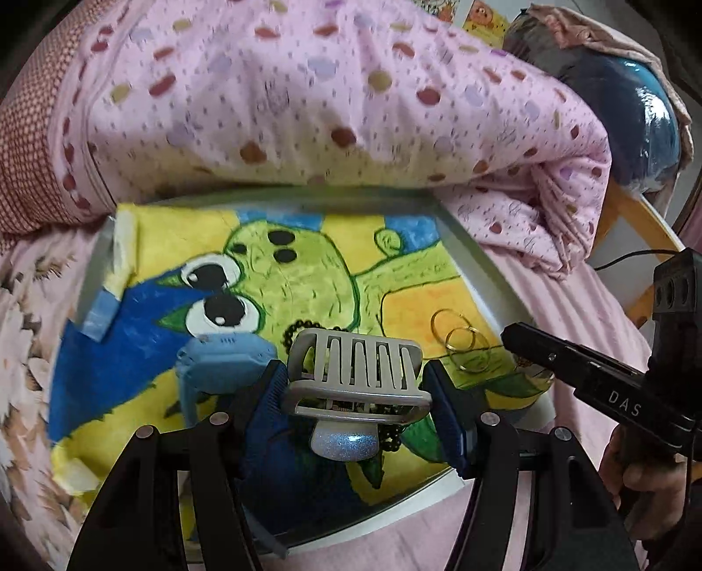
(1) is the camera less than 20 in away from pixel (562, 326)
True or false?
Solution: true
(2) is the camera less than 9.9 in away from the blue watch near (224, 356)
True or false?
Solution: true
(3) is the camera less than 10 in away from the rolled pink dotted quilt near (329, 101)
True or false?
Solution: true
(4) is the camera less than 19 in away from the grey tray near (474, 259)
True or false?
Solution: true
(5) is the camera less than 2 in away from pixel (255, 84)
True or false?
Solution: false
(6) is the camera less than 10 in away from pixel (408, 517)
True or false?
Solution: true
